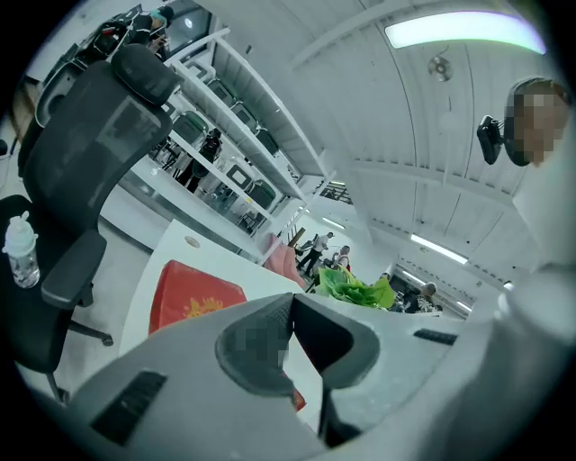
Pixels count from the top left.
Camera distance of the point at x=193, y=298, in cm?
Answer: 17.2
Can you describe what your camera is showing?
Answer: A tilted fisheye view of a bright white indoor workspace, with a gripper in the foreground, a black office chair, a white table with a red item and a leafy green plant, shelving, and people in the background.
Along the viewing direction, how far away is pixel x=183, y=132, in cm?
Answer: 80.7
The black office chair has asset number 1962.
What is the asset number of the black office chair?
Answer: The black office chair's asset number is 1962.
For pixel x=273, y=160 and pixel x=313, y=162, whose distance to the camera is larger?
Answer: pixel x=313, y=162
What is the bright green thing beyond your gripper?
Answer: A leafy plant
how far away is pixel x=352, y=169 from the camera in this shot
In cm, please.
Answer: 232.4
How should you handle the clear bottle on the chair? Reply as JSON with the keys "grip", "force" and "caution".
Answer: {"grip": "close around the sides of the body", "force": "gentle", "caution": "keep it upright and avoid squeezing it out of shape"}
